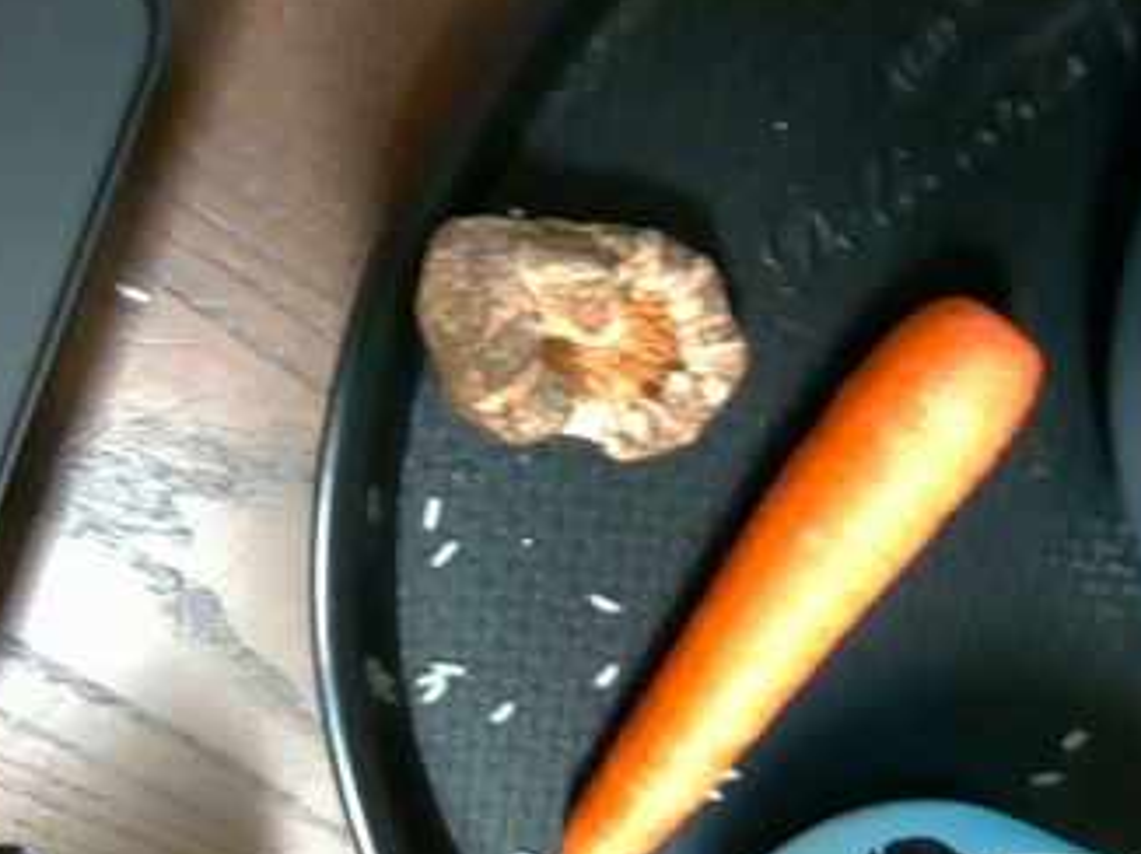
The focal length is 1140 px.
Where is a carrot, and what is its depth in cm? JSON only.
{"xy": [929, 407], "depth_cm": 20.2}
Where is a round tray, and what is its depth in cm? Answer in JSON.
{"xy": [845, 71], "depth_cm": 21.4}
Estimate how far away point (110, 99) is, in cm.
20.6
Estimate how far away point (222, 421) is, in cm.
22.3
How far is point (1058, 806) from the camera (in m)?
0.260
